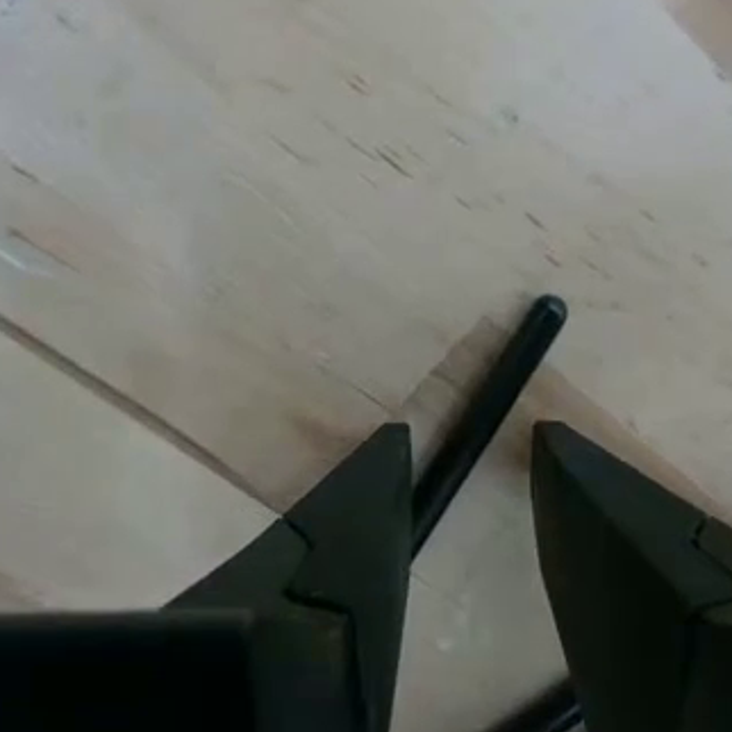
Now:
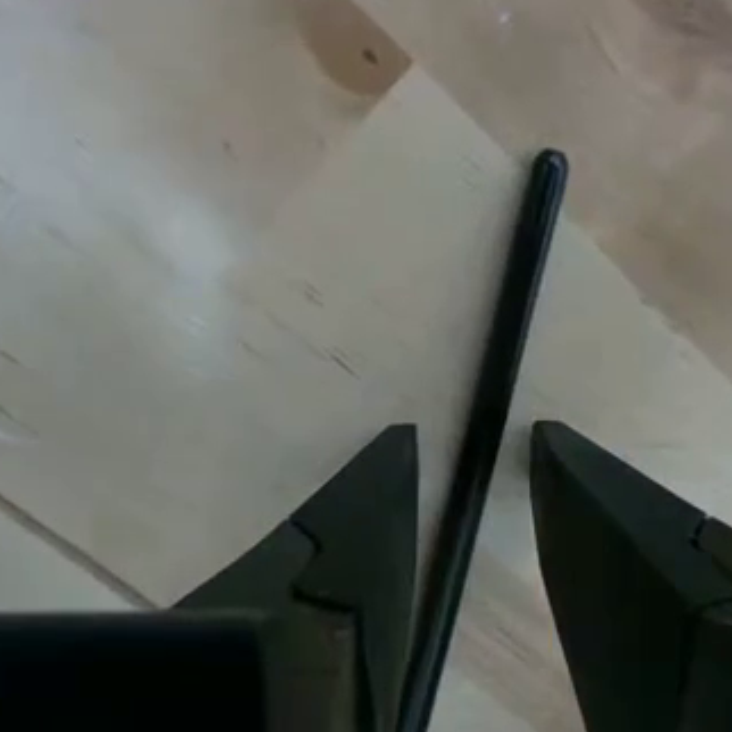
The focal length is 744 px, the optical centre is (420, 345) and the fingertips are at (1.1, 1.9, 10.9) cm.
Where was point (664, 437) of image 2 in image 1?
out of view
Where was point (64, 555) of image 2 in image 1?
[99, 396]
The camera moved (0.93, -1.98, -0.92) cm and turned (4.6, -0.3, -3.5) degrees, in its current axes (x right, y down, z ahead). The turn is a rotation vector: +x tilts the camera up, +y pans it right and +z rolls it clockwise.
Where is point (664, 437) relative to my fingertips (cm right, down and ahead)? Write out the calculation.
In image 1: out of view, so can't triangulate
Estimated depth ≈ 11.7 cm
Right of the camera = (x − centre x) × depth / focal length = (664 − 420) × 11.7 / 744 = 3.8 cm
Down from the camera = (y − centre y) × depth / focal length = (437 − 345) × 11.7 / 744 = 1.4 cm
Offset = (right, down, depth) − fingertips = (3.8, 1.4, 11.7) − (1.1, 1.9, 10.9) = (2.7, -0.5, 0.8) cm
Between the fingers? maybe
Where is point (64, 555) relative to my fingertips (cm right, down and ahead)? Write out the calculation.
In image 1: (99, 396)
Lens distortion: small
Corrected for the turn = (99, 396) rotated by (-4.6, 0.3, 3.5) degrees = (97, 436)
Shift in y = 436 − 555 = -119 px
Pixels from centre = 436 − 345 = 91 px
Depth = (focal length × move down − pixels from centre × move ahead) / shift = (744 × (-1.98) − 91 × (-0.92)) / (-119) = (-1473.12 − (-83.72)) / (-119) = -1389.4 / (-119) = 11.7 cm
Right of the camera = (x − centre x) × depth / focal length = (64 − 420) × 11.7 / 744 = -5.6 cm
Down from the camera = (y − centre y) × depth / focal length = (555 − 345) × 11.7 / 744 = 3.3 cm
Offset = (right, down, depth) − fingertips = (-5.6, 3.3, 11.7) − (1.1, 1.9, 10.9) = (-6.7, 1.4, 0.8) cm
Between the fingers? no
